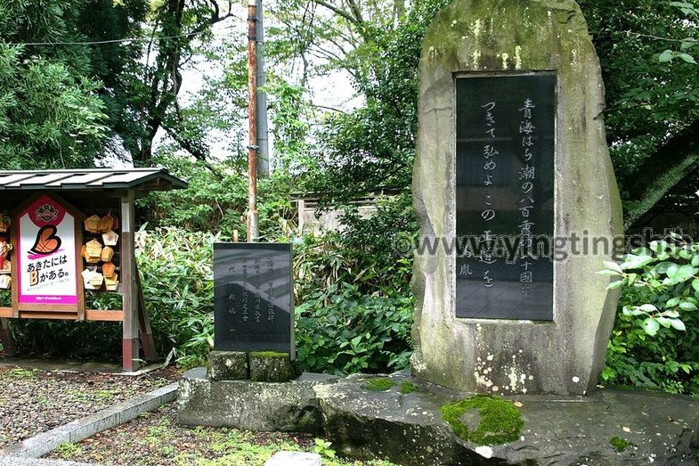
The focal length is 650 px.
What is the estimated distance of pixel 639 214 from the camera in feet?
23.8

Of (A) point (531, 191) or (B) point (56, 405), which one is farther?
(B) point (56, 405)

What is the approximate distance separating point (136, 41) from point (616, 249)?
42.5 feet

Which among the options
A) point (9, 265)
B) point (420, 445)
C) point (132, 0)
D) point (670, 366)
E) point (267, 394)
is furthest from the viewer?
point (132, 0)

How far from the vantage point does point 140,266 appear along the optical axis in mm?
9123

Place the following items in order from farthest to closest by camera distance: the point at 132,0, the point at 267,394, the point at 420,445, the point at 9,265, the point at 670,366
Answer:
the point at 132,0, the point at 9,265, the point at 670,366, the point at 267,394, the point at 420,445

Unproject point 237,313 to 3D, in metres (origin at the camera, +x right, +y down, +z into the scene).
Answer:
(-0.89, 0.64, 5.10)

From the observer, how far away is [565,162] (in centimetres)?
442

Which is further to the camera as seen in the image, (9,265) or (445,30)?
(9,265)

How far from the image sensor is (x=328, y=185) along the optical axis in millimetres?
8150

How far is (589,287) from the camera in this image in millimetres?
4354

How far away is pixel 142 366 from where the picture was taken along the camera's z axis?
23.9 ft

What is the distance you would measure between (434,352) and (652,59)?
3838 millimetres

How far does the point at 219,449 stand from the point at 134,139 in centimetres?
1115

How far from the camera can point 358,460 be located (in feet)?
14.0

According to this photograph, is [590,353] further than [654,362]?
No

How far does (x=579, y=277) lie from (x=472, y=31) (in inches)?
71.9

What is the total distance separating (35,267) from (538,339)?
219 inches

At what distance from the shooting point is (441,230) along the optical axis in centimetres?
462

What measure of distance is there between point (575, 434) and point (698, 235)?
18.2 ft

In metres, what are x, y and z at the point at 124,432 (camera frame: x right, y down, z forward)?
(-1.74, 1.54, 4.89)

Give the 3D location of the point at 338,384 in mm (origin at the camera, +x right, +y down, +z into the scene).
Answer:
(-78, 1078, 4597)

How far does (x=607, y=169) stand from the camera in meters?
4.41
